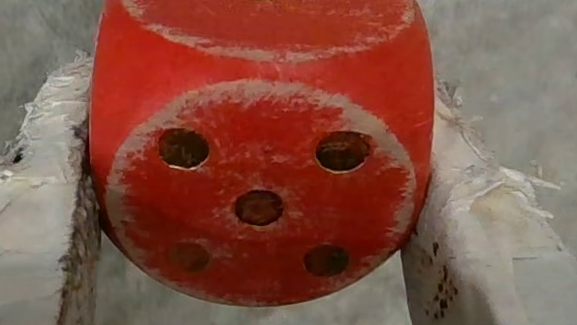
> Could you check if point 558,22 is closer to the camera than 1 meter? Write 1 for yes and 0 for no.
1
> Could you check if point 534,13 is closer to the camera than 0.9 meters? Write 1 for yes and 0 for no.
1
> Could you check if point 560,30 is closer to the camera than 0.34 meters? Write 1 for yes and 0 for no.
0
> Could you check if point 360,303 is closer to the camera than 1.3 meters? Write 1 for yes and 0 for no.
1
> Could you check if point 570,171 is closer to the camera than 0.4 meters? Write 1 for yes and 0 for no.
0
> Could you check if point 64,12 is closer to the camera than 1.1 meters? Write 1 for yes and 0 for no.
1
